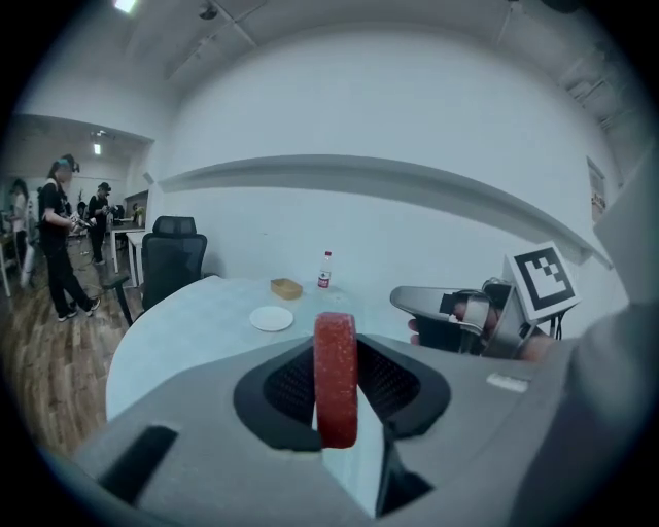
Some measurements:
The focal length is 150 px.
How much further away from here is the plate at pixel (273, 319) than the spot at pixel (337, 379)?
44.1 centimeters
Determine whether the spot at pixel (242, 169) is positioned farther from the camera than the spot at pixel (417, 177).
yes
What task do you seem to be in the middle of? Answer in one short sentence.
I seem to be holding a reddish block-shaped object over a table, perhaps to place it somewhere.
Give me the depth of the spot at pixel (363, 191).
86.0 centimeters
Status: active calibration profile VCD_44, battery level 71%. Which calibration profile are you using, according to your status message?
Profile VCD_44
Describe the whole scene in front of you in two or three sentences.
A gripper holds a reddish, elongated object above a pale table with tableware and a bottle on it, and a second gripper device with a black-and-white marker is at the right. A black office chair stands beside the table, in a room with white walls and a wooden floor. People in dark clothes are standing in the background on the left.
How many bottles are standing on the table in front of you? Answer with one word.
One
